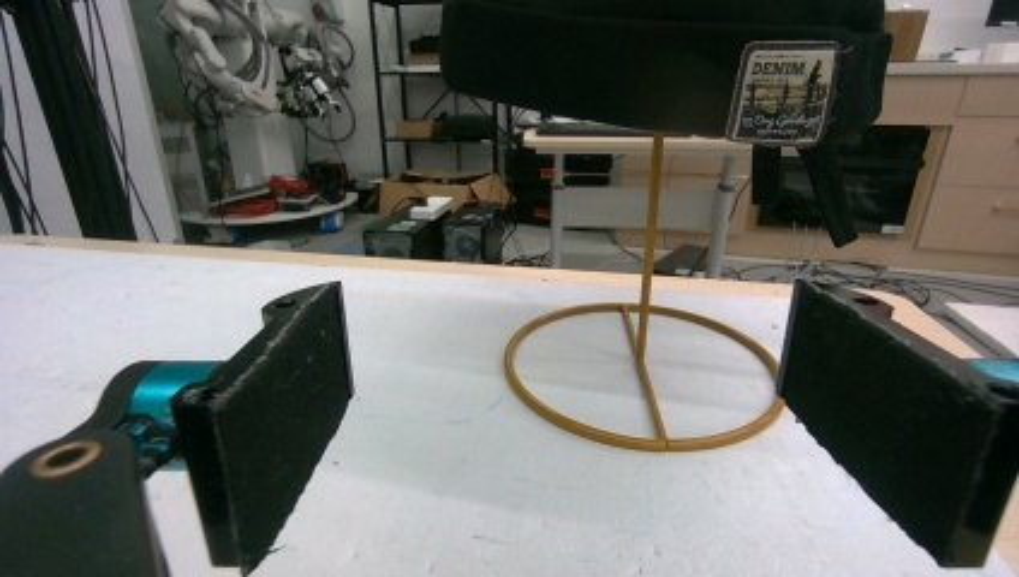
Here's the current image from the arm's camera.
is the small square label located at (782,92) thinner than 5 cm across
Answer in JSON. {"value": true}
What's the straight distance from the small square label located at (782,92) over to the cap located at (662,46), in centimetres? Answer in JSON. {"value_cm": 4.2}
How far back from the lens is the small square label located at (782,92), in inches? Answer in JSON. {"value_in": 6.7}
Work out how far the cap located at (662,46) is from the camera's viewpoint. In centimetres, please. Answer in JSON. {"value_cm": 17.6}
